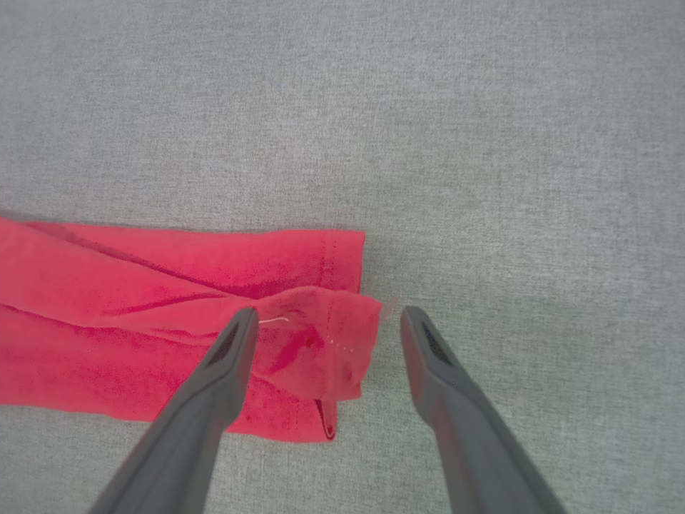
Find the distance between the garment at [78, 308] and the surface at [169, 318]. That's roughly 0.052 metres.
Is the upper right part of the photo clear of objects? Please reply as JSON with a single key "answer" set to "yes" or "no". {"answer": "yes"}
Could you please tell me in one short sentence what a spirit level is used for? A spirit level is used to check whether a surface is perfectly horizontal or vertical.
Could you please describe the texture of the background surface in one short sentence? It has a fine, speckled, woven-looking texture.
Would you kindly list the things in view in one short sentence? There is a folded red piece of fabric, two dark gripper fingers and a grey surface.
